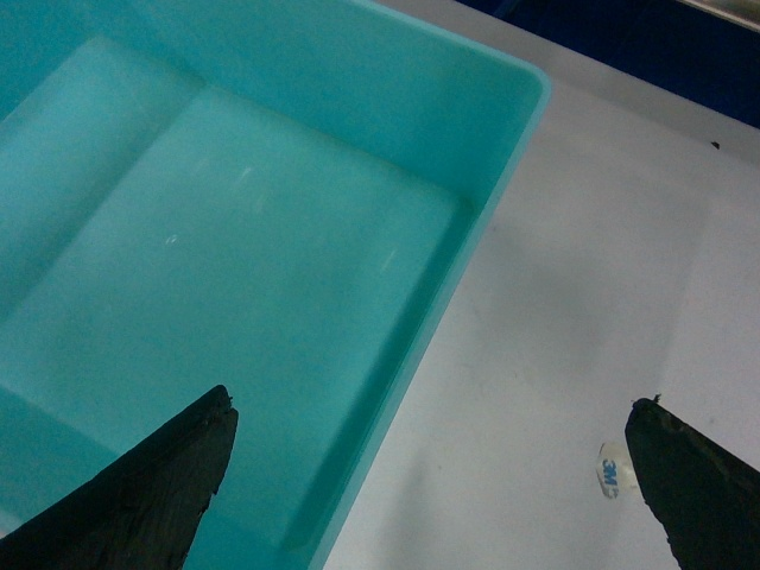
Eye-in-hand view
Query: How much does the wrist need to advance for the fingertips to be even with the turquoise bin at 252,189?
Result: It's 0.208 m.
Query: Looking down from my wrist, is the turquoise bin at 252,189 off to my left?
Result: yes
